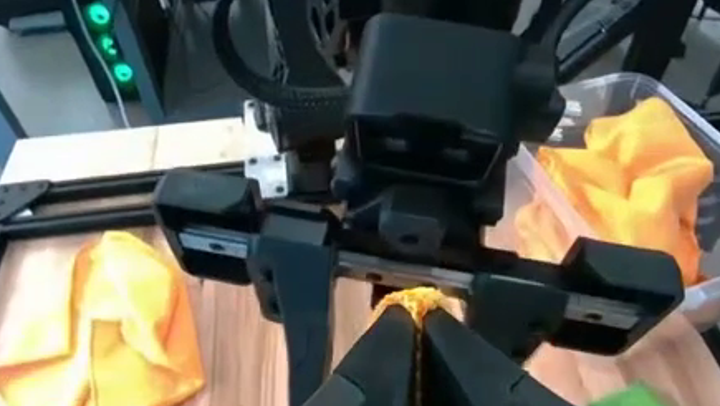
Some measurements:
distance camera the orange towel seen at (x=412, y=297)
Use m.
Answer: 0.106 meters
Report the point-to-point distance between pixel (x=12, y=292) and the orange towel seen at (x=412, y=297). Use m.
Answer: 0.608 meters
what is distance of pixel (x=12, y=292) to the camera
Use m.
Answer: 0.572 meters
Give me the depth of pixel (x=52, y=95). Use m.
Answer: 2.249 meters
